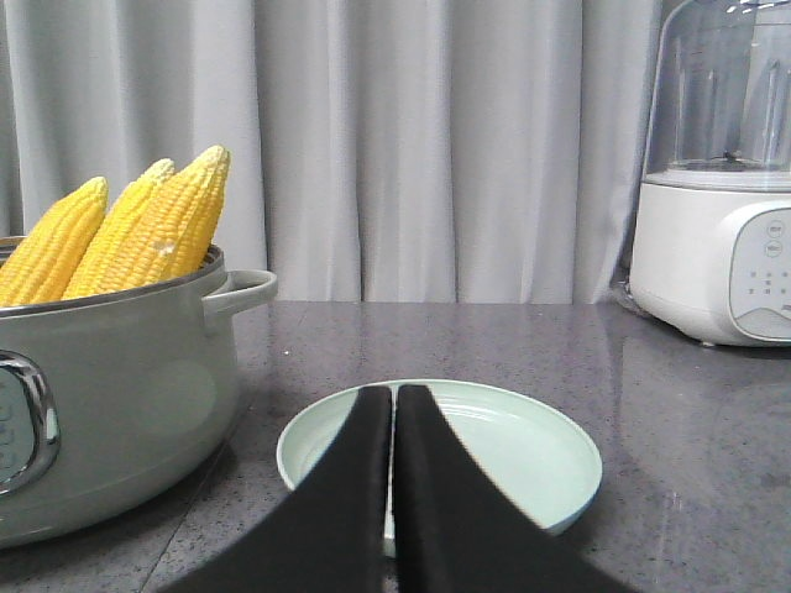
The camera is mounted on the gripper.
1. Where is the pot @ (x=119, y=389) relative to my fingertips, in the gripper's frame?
left: 14.2 cm, down: 9.9 cm, forward: 17.8 cm
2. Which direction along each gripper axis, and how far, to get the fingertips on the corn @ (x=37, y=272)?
left: 24.4 cm, down: 7.9 cm, forward: 30.1 cm
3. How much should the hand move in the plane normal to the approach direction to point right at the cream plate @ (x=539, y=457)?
right: 9.6 cm, down: 18.4 cm
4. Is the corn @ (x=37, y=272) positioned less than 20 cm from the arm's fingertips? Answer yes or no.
no
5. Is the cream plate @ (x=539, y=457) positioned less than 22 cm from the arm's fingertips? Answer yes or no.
no
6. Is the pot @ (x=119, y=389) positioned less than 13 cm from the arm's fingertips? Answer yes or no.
no
